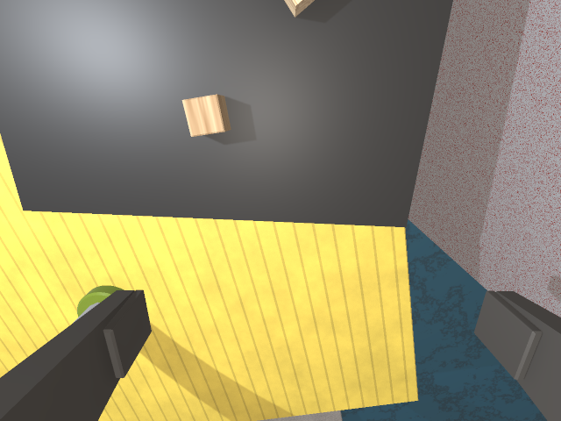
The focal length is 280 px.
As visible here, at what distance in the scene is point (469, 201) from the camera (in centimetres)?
72.5

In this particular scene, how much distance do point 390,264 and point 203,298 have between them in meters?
0.291

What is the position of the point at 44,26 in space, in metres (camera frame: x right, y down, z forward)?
(-0.269, -0.209, 0.315)

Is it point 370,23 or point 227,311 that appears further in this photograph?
point 227,311

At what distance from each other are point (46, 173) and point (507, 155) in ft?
2.635

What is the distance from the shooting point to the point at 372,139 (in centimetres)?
34.8

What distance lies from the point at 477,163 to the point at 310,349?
579mm

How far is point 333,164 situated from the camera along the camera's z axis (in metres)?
0.360

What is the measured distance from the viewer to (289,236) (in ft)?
1.301

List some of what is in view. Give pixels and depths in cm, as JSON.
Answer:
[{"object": "block", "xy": [207, 115], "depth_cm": 30.6}]

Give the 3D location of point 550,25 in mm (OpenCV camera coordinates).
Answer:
(413, -283, 424)

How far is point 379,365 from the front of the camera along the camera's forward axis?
47.4cm

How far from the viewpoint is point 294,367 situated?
48.0 centimetres

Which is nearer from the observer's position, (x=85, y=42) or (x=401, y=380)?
(x=85, y=42)

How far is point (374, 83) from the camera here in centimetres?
32.6

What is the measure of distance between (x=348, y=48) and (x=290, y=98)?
0.275ft

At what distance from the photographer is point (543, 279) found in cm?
53.2

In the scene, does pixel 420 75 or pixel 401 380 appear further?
pixel 401 380
